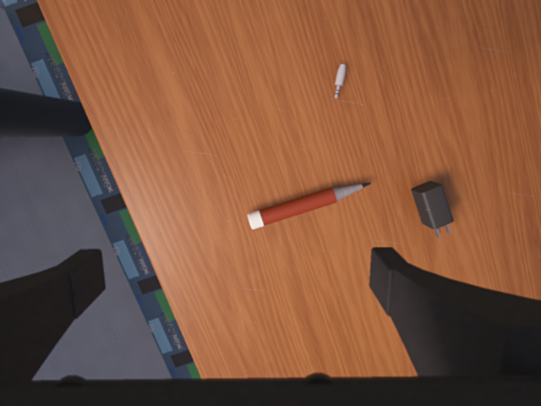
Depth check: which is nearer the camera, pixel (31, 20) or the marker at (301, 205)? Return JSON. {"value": "marker at (301, 205)"}
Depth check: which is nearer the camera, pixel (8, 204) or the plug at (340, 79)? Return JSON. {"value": "plug at (340, 79)"}
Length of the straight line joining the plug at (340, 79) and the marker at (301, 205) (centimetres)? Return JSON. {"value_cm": 14.0}
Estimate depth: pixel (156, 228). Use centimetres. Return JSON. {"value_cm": 41.6}
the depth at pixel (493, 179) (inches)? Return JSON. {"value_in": 16.9}
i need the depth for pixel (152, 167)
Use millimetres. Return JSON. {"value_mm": 403}
